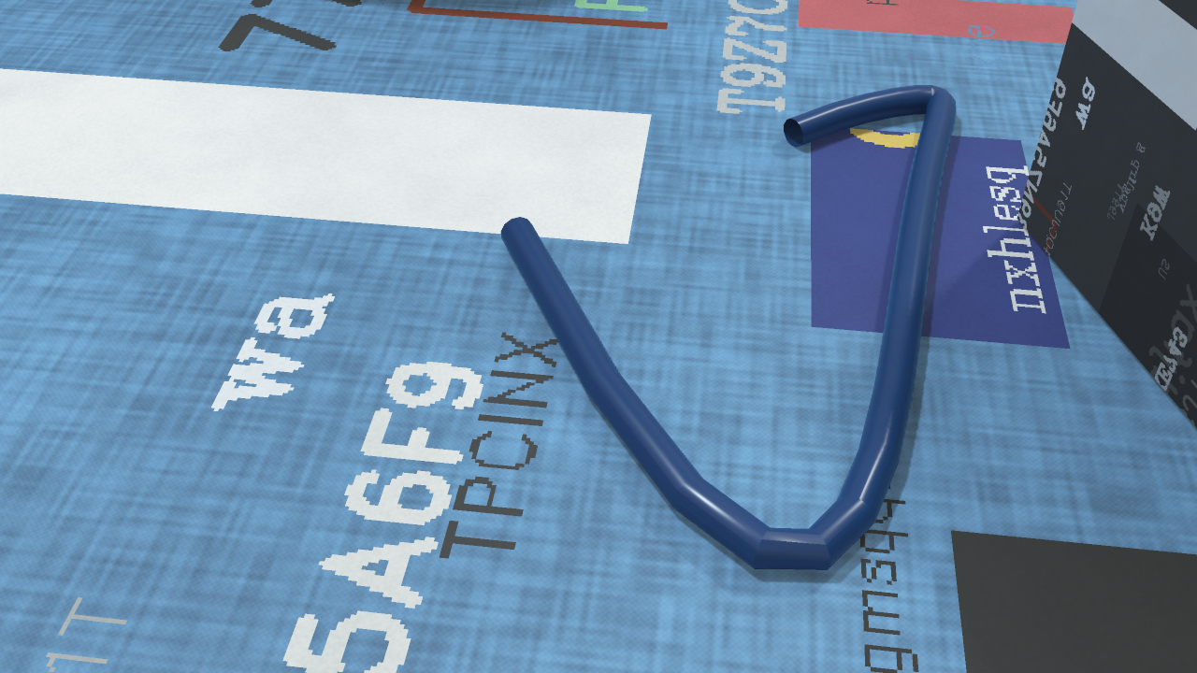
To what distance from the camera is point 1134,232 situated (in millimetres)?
204

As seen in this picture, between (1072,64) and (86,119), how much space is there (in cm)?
19.8

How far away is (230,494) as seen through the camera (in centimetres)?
18.7

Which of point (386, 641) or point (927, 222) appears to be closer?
point (386, 641)

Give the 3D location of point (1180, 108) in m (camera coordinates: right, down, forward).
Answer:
(0.088, -0.035, 0.188)

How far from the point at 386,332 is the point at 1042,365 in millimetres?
112

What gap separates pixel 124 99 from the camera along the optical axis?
27.2 cm

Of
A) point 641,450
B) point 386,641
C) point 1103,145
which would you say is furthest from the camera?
point 1103,145

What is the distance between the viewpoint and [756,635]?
0.17m

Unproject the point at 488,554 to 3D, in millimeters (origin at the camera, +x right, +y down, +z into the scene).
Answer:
(-16, 31, 178)

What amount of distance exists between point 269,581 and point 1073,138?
152mm

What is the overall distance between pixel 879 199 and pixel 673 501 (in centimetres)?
9.3

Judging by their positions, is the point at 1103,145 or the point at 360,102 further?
the point at 360,102

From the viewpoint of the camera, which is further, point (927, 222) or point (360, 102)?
point (360, 102)

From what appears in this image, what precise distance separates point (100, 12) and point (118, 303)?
4.58 inches

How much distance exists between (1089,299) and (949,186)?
0.134ft

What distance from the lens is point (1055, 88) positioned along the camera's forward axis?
220 millimetres

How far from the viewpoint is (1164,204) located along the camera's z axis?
196mm

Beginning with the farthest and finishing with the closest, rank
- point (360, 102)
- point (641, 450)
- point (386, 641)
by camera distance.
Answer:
point (360, 102)
point (641, 450)
point (386, 641)

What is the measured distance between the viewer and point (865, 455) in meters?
0.18

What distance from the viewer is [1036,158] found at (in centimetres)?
22.9

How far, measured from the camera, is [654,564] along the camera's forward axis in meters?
0.18

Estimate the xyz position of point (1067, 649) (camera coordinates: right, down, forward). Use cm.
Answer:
(6.3, 4.2, 16.7)
